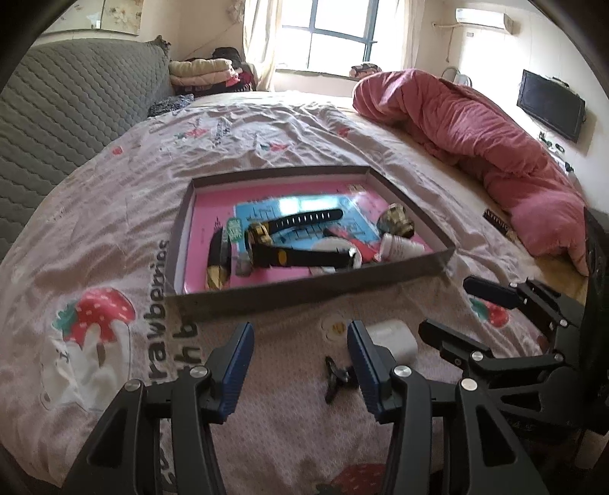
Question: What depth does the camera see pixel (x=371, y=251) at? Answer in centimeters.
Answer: 23.6 cm.

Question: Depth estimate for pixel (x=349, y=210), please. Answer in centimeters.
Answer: 31.5 cm.

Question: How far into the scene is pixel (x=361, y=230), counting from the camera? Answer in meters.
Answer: 0.283 m.

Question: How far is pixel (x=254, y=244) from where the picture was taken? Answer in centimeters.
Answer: 19.8 cm.

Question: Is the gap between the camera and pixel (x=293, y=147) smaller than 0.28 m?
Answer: No.

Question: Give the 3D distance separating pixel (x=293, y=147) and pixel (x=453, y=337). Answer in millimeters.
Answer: 502 mm.

